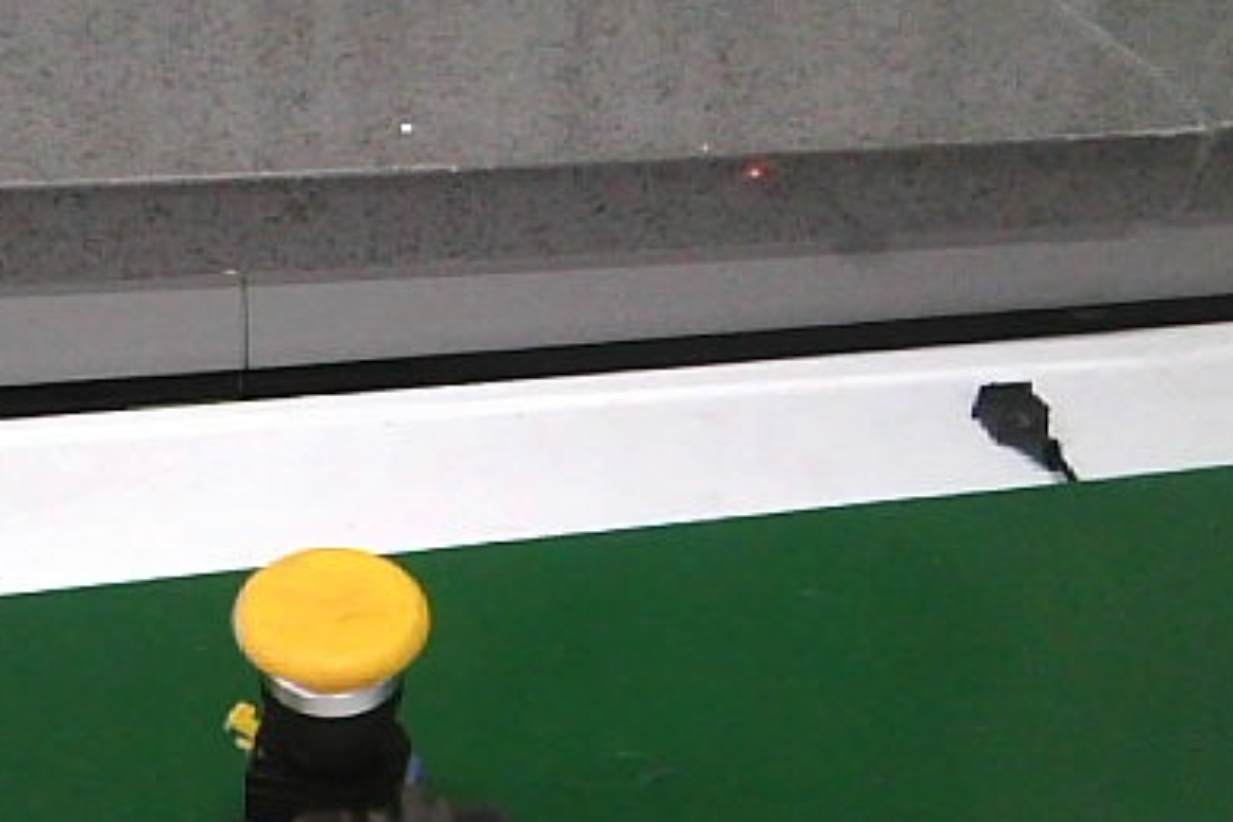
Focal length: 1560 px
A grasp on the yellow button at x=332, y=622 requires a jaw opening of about 3.8 cm.
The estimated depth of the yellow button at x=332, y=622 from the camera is 29.9 cm.
